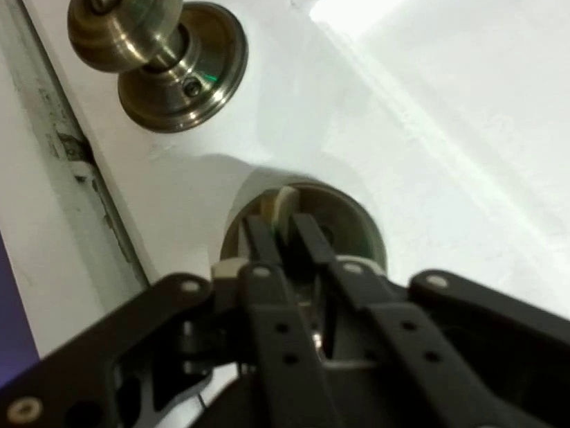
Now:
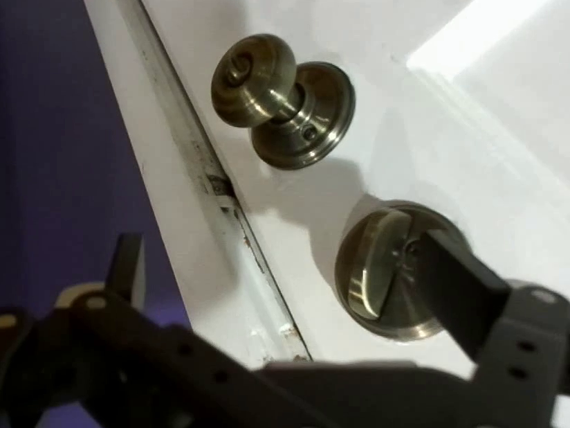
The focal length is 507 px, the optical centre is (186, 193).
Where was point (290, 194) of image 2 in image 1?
[165, 163]
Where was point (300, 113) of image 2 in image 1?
[182, 62]
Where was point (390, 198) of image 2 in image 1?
[288, 173]
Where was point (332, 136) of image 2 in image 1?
[218, 96]
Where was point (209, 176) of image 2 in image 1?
[60, 136]
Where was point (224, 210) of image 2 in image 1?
[79, 179]
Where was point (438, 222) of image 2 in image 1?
[343, 204]
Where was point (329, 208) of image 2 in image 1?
[213, 183]
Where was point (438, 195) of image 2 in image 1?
[343, 172]
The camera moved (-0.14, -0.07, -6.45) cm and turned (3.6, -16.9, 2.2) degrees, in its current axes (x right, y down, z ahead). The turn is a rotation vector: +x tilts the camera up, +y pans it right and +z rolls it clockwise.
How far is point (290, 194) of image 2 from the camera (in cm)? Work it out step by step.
Same point in image 1: (165, 163)
Lens distortion: small
With the camera's turn undone = (165, 163) rotated by (-3.6, 16.9, -2.2) degrees = (317, 193)
Disparity in x = 317 - 290 = 27 px
Pixels from centre = 317 - 186 = 131 px
Depth = (focal length · move right - pixels from centre · move ahead) / disparity = (507 · (-0.14) - 131 · (-6.45)) / 27 = (-70.98 - (-844.95)) / 27 = 773.97 / 27 = 28.7 cm
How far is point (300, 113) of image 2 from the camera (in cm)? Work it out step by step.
Same point in image 1: (182, 62)
Lens distortion: small
With the camera's turn undone = (182, 62) rotated by (-3.6, 16.9, -2.2) degrees = (330, 88)
Disparity in x = 330 - 300 = 30 px
Pixels from centre = 330 - 186 = 144 px
Depth = (focal length · move right - pixels from centre · move ahead) / disparity = (507 · (-0.14) - 144 · (-6.45)) / 30 = (-70.98 - (-928.8)) / 30 = 857.82 / 30 = 28.6 cm
